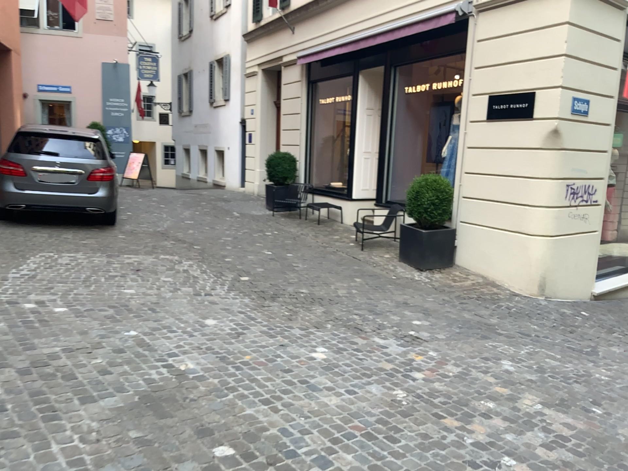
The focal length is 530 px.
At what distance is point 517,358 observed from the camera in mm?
4641

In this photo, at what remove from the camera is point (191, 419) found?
281 centimetres

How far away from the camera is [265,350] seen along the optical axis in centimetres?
401

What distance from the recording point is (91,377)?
3.16m

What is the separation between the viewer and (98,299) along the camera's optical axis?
191 inches

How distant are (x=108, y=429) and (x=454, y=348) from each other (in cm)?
311

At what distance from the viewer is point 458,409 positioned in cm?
341

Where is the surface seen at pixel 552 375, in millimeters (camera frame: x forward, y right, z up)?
(4301, 1976, -1135)

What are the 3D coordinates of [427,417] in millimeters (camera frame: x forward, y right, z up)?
(3240, 723, -1110)

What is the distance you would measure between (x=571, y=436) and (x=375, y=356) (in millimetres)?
1493

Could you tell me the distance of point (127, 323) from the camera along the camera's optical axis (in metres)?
4.24

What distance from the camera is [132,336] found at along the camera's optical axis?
3.97 meters

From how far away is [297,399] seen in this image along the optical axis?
3.23 meters

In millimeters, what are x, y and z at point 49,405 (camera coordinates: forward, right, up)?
(2775, -1362, -886)

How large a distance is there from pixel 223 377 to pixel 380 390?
3.45ft
